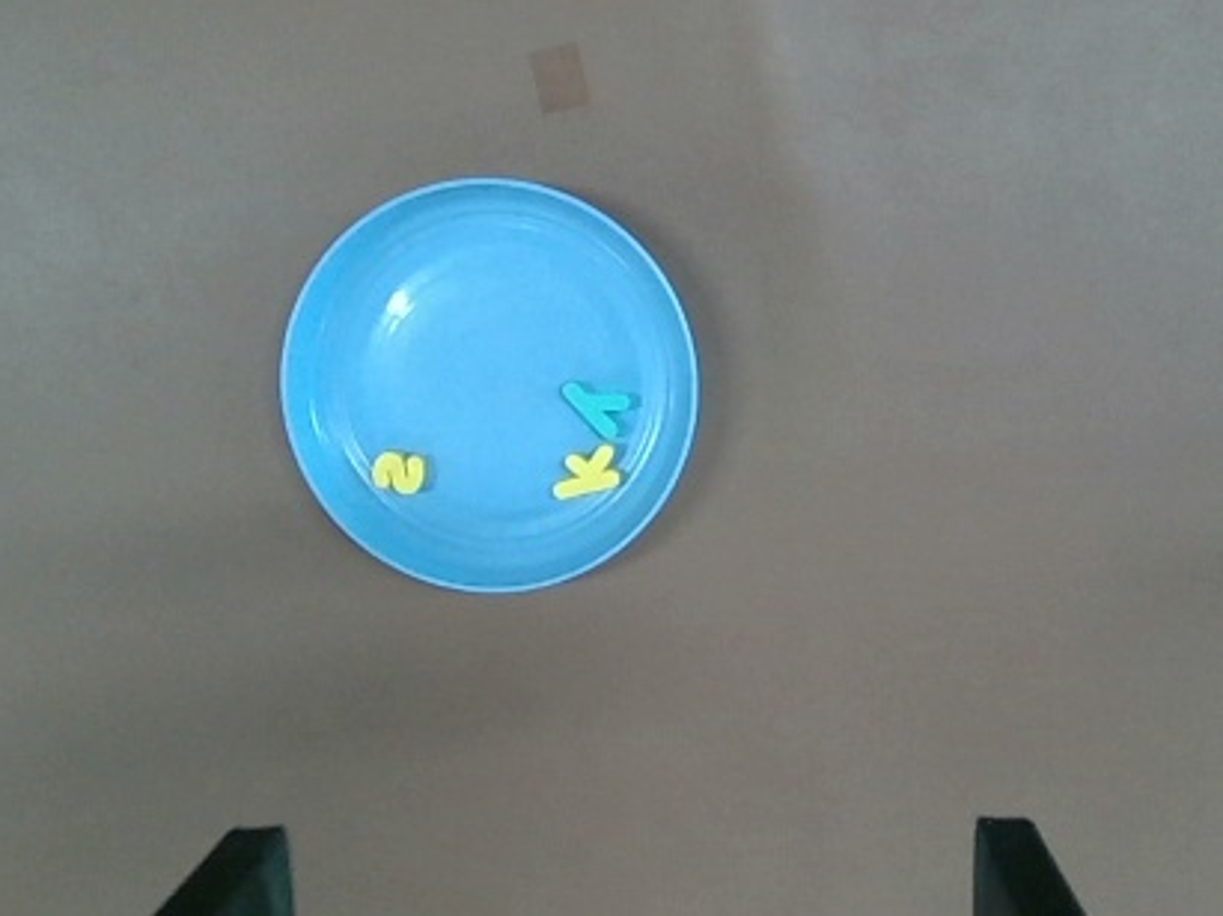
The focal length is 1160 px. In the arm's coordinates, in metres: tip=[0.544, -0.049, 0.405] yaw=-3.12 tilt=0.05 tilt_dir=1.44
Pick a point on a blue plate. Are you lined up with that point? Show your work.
Blue plate: at (489, 385)
Spot straight below the gripper: (697, 422)
Gap right in the picture ≈ -0.102 m
Gap up in the picture ≈ 0.020 m
Picture right, in the arm's axes = (cos(yaw), sin(yaw)) = (cos(-3.12), sin(-3.12)) = (-1.000, -0.022)
Picture up, in the arm's axes = (-sin(yaw), cos(yaw)) = (0.022, -1.000)
Move = gap right * picture right + gap up * picture up = -0.102 * (-1.000, -0.022) + 0.020 * (0.022, -1.000) = (0.102, -0.018) m
Goal = tip + move = (0.544, -0.049) + (0.102, -0.018) = (0.646, -0.067) m
Distance to move = sqrt(0.102^2 + (-0.018)^2) = 0.104 m
Lined up (within 0.02 m)? 0.104 >= 0.02, so no
